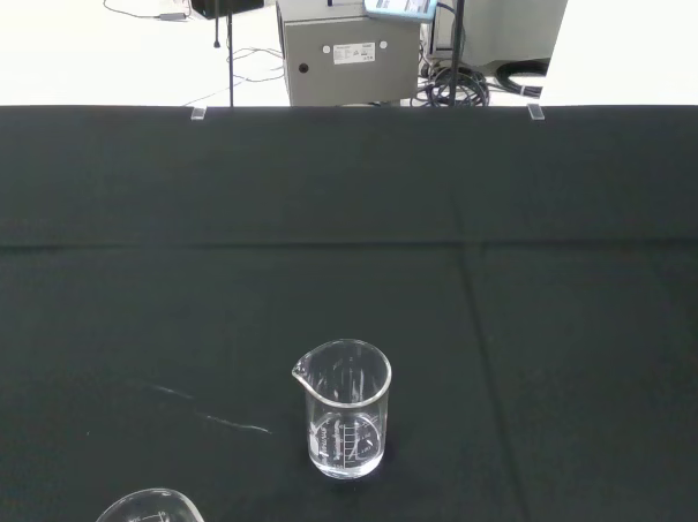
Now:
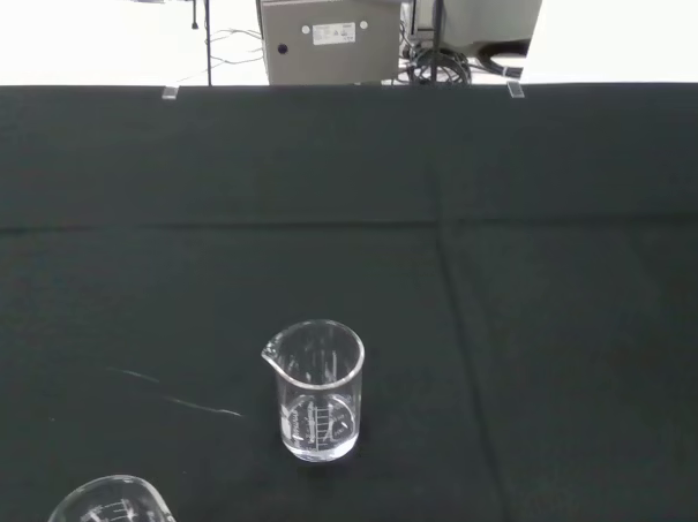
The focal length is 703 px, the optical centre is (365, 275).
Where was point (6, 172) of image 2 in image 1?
[41, 191]
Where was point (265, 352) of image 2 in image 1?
[295, 370]
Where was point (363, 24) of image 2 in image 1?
[383, 44]
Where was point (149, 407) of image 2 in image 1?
[180, 422]
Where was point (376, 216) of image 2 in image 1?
[400, 236]
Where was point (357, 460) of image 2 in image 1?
[382, 477]
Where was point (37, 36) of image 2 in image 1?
[63, 53]
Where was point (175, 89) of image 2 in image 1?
[203, 110]
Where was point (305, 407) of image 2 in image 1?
[332, 424]
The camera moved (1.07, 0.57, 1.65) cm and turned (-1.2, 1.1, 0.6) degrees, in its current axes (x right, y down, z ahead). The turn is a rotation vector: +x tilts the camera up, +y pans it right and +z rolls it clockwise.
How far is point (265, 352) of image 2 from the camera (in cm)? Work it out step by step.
Same point in image 1: (295, 370)
Lens distortion: small
Corrected for the turn = (295, 370) rotated by (1.2, -1.1, -0.6) degrees = (282, 356)
Parallax in x = 282 - 265 = 17 px
Pixels from centre = 282 - 365 = -83 px
Depth = (focal length * move right - pixels from centre * move ahead) / parallax = (703 * 1.07 - (-83) * 1.65) / 17 = (752.21 - (-136.95)) / 17 = 889.16 / 17 = 52.3 cm
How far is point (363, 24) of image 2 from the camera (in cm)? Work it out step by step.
Same point in image 1: (383, 44)
Lens distortion: small
Corrected for the turn = (383, 44) rotated by (1.2, -1.1, -0.6) degrees = (367, 28)
Parallax in x = 367 - 363 = 4 px, too small to triangulate
Depth ~ 214.4 cm
